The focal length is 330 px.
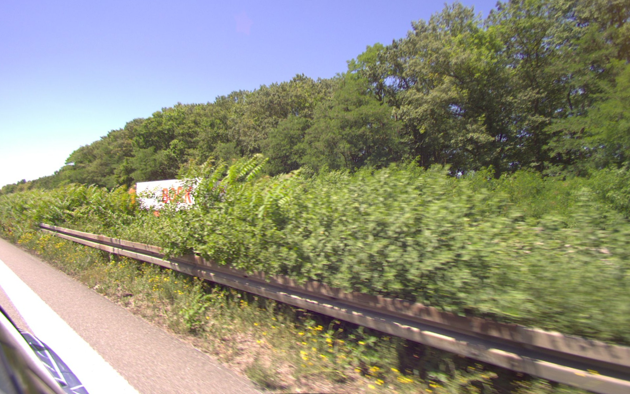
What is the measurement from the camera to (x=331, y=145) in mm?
41350

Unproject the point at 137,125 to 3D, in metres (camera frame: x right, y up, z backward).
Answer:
(-41.82, 16.47, -79.31)

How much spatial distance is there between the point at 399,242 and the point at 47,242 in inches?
413

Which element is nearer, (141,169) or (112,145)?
(141,169)

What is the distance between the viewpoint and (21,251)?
1002 cm

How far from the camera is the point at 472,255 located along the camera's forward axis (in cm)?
237

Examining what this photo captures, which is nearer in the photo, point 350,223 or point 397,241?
point 397,241

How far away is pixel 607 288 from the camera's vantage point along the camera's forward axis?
1.81 meters

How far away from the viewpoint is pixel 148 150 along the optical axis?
248 feet

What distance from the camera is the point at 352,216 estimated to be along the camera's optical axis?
3.69 m

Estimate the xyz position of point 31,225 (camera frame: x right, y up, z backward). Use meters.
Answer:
(-9.79, -1.01, -11.51)

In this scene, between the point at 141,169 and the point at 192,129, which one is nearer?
the point at 141,169

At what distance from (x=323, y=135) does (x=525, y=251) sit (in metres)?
39.4

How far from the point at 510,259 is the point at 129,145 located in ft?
289

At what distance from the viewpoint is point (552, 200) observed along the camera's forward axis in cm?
2068

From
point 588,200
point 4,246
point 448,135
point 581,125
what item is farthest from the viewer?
point 448,135

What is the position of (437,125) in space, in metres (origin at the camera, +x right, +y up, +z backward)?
(13.73, 7.31, -35.25)

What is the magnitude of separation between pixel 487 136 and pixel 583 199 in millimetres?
32453

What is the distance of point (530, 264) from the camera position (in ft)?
6.92

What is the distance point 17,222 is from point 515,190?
28.3m

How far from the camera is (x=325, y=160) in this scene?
43.0 metres

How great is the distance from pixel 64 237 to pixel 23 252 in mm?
1445

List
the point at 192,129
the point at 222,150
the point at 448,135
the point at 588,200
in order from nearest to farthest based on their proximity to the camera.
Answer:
the point at 588,200 → the point at 448,135 → the point at 222,150 → the point at 192,129
